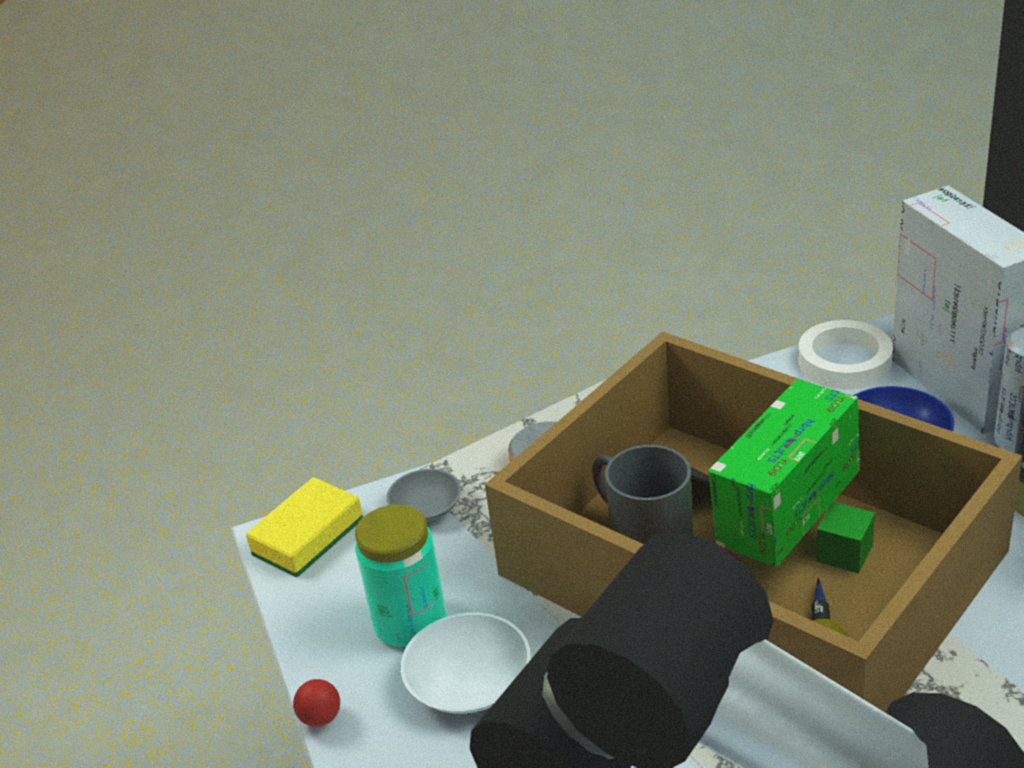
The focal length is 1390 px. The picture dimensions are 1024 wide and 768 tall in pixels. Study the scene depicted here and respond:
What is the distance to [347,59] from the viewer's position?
4.164 metres

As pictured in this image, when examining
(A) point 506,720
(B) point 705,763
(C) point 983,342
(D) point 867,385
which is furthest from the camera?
(D) point 867,385

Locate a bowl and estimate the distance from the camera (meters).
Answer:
[426,492], 1.512 meters

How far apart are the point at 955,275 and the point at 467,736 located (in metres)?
0.693

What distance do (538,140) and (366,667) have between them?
96.59 inches

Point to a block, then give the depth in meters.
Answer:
(845,537), 1.330 meters

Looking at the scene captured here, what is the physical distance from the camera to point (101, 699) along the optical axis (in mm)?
2184

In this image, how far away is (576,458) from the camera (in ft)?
4.674

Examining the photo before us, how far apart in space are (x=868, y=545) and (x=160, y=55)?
3.523 meters

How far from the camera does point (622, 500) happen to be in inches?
52.79

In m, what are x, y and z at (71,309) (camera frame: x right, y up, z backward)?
(-0.997, 0.169, -3.156)

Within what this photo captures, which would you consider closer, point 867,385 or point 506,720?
point 506,720

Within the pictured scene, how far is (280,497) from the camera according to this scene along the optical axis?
253.9 cm

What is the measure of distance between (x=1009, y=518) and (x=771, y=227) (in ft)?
6.138

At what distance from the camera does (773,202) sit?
321.3cm

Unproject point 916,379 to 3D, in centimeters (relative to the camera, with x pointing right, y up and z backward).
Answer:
(46.1, 0.5, -158.8)

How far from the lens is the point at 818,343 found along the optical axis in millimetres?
1649

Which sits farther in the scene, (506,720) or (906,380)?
(906,380)

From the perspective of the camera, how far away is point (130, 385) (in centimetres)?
288.4
